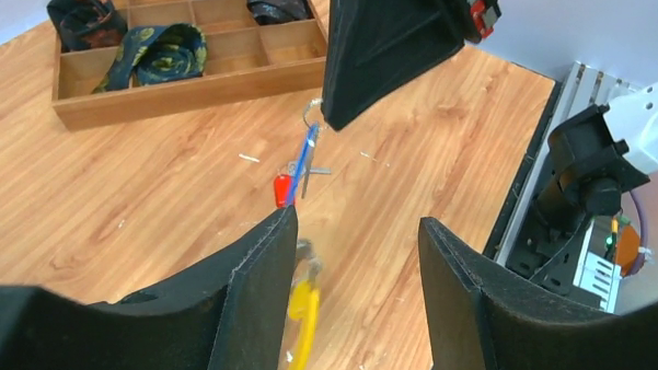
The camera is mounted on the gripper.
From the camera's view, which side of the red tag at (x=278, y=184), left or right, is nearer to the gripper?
Right
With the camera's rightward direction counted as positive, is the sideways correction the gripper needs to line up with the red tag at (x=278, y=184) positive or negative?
Negative
